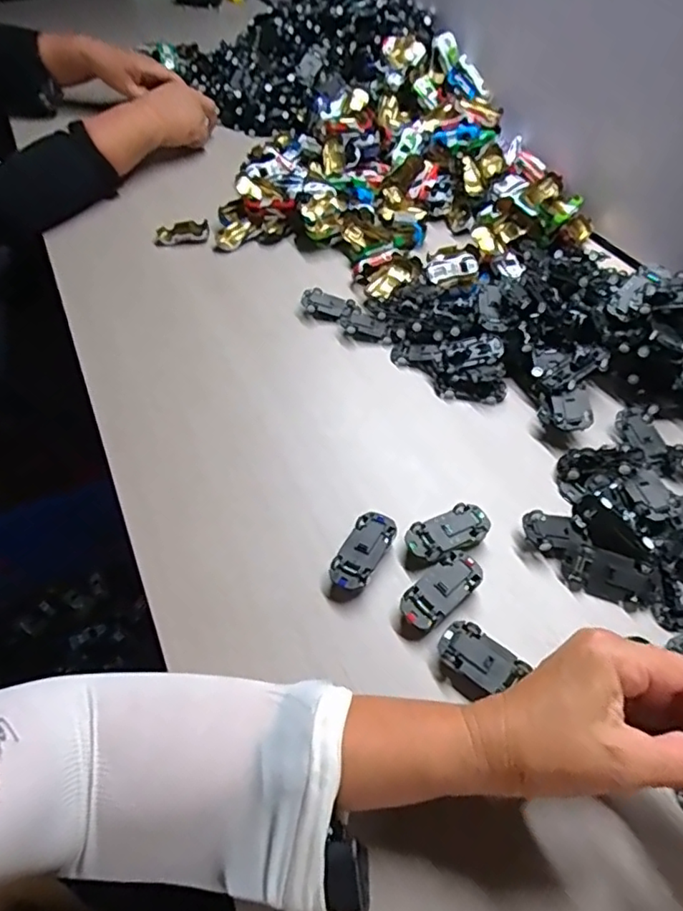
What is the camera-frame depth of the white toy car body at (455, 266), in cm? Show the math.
Edges: (426, 274), (477, 260)
Real size across the view ~ 5.8 cm
Apparent size = sqrt((477 - 426)**2 + (274 - 260)**2) = 53 px
Focal length ~ 570 px
Distance from the camera = focal length * real size / apparent size = 570 * 5.8 / 53 = 62.4 cm
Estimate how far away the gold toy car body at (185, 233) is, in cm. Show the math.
Edges: (155, 235), (209, 230)
Real size across the view ~ 6.9 cm
Apparent size = sqrt((209 - 155)**2 + (235 - 230)**2) = 54 px
Distance from the camera = focal length * real size / apparent size = 570 * 6.9 / 54 = 72.8 cm
